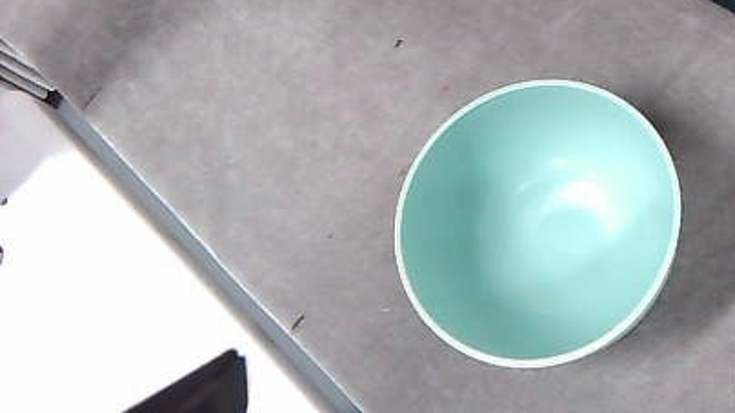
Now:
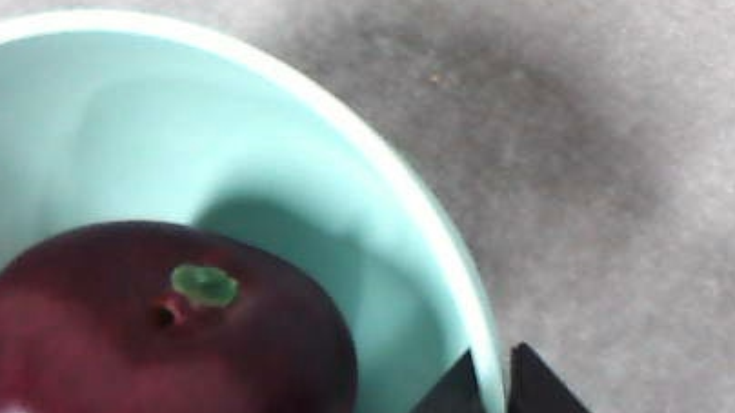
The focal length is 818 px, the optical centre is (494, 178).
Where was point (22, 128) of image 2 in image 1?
[491, 139]
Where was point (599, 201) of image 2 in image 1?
[711, 195]
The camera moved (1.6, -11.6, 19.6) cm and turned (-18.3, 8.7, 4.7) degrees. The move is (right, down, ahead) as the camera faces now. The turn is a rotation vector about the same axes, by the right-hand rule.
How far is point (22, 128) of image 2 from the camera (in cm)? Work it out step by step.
Match in image 1: (491, 139)
Lens distortion: small
Without the rotation = (491, 139) rotated by (18.3, -8.7, -4.7) degrees = (345, -133)
Parallax in x = 345 - 22 = 323 px
Pixels from centre = 345 - 494 = -149 px
Depth = (focal length · move right - pixels from centre · move ahead) / parallax = (818 · 1.6 - (-149) · 19.6) / 323 = (1308.8 - (-2920.4)) / 323 = 4229.2 / 323 = 13.1 cm
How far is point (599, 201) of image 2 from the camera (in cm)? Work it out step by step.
Match in image 1: (711, 195)
Lens distortion: small
Without the rotation = (711, 195) rotated by (18.3, -8.7, -4.7) degrees = (578, -84)
Parallax in y = -84 - 201 = -285 px
Pixels from centre = -84 - 178 = -262 px
Depth = (focal length · move down - pixels from centre · move ahead) / parallax = (818 · (-11.6) - (-262) · 19.6) / (-285) = (-9488.8 - (-5135.2)) / (-285) = -4353.6 / (-285) = 15.3 cm
